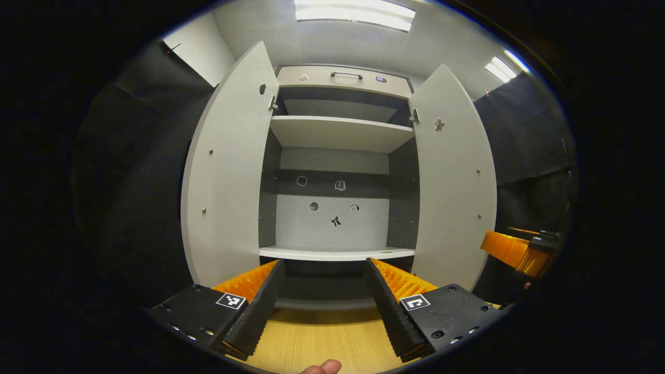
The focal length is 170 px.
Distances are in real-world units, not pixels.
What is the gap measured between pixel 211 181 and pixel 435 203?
487mm

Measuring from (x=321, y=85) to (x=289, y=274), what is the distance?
87.1cm

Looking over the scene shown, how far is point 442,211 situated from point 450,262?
0.473 ft

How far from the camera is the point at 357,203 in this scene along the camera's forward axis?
2.430ft

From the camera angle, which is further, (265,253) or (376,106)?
(376,106)

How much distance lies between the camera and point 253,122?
32.9 cm

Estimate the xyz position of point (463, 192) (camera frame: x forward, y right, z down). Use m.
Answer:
(0.269, 0.276, 0.008)

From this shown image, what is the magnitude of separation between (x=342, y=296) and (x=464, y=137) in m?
0.66

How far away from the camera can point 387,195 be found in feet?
2.47

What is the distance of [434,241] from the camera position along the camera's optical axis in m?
0.35

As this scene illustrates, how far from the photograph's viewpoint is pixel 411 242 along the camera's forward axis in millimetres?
486

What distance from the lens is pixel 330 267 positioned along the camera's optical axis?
2.260 feet

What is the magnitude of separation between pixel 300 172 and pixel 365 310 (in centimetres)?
68.1

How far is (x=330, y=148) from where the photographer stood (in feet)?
2.42

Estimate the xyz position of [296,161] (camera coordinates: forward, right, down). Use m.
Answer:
(0.727, -0.158, -0.140)

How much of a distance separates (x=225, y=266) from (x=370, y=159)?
28.34 inches

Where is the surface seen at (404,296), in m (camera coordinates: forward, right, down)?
(0.074, 0.045, 0.075)

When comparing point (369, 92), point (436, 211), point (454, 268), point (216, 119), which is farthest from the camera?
point (369, 92)

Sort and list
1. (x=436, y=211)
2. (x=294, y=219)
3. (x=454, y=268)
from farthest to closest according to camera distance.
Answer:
(x=294, y=219), (x=436, y=211), (x=454, y=268)

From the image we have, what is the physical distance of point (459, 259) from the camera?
245 mm

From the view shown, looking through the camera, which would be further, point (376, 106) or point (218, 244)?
point (376, 106)

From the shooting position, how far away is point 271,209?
63.5 centimetres
